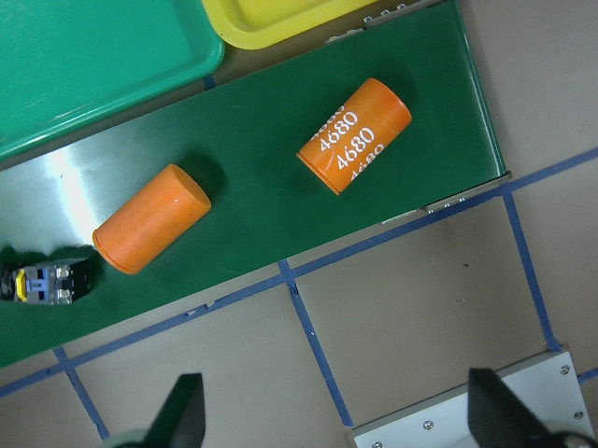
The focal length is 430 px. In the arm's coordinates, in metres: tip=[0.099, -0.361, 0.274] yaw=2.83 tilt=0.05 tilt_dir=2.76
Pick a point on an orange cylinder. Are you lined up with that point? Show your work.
Orange cylinder: at (171, 203)
Going straight down, the gripper lands at: (299, 251)
Gap right in the image ~ -0.098 m
Gap up in the image ~ 0.057 m
Image right, in the arm's axes = (cos(yaw), sin(yaw)) = (cos(2.83), sin(2.83)) = (-0.952, 0.307)
Image up, in the arm's axes = (-sin(yaw), cos(yaw)) = (-0.307, -0.952)
Move = gap right * image right + gap up * image up = -0.098 * (-0.952, 0.307) + 0.057 * (-0.307, -0.952) = (0.076, -0.084) m
New position = tip + move = (0.099, -0.361) + (0.076, -0.084) = (0.175, -0.445) m
Length of the move = sqrt(0.076**2 + (-0.084)**2) = 0.113 m
Lined up (within 0.02 m)? 0.113 >= 0.02, so no
